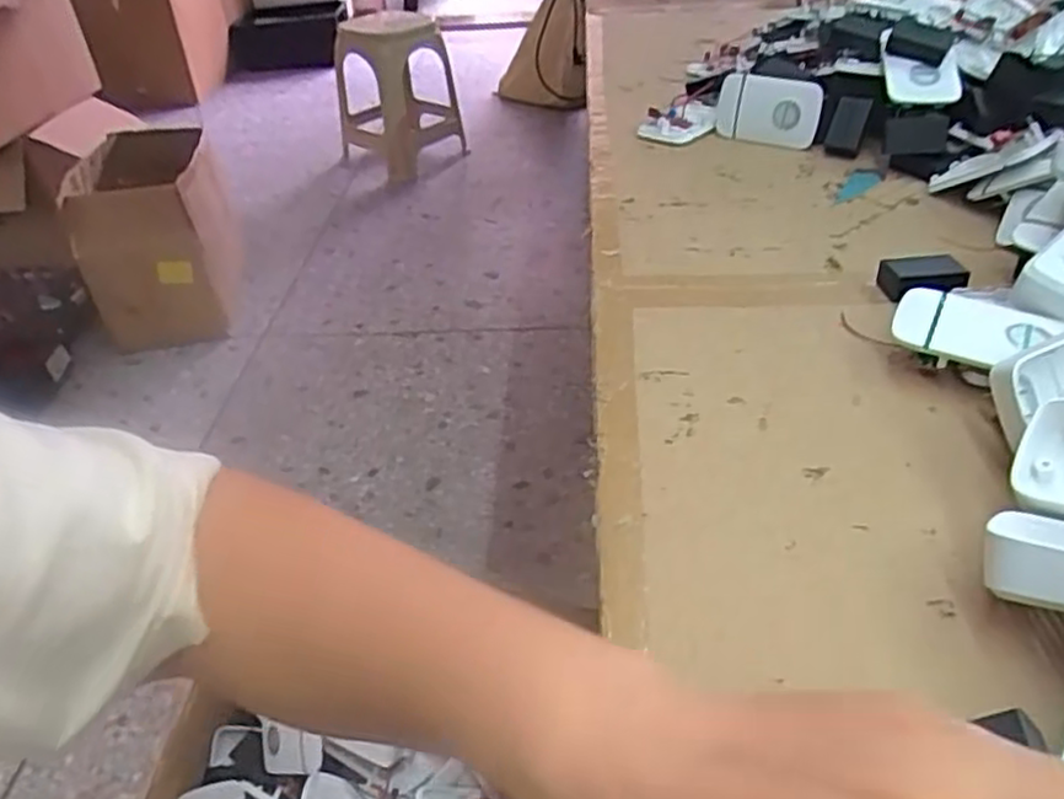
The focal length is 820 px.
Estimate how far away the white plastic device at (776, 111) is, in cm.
74.0
